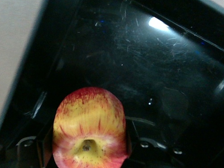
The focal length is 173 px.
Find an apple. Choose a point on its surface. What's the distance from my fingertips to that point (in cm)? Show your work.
Where the fingertips would meet: pixel (90, 133), depth ≈ 16.4 cm
Apple: pixel (89, 130), depth ≈ 12.6 cm
Forward = object depth - fingertip depth = 12.6 - 16.4 = -3.8 cm
Right of the fingertips ≈ 0.2 cm
Down from the fingertips ≈ -1.7 cm
Distance = √(forward² + right² + down²) = √((-3.8)² + 0.2² + (-1.7)²) = 4.2 cm
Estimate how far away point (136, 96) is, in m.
0.249
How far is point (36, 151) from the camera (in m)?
0.111
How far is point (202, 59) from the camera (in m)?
0.231
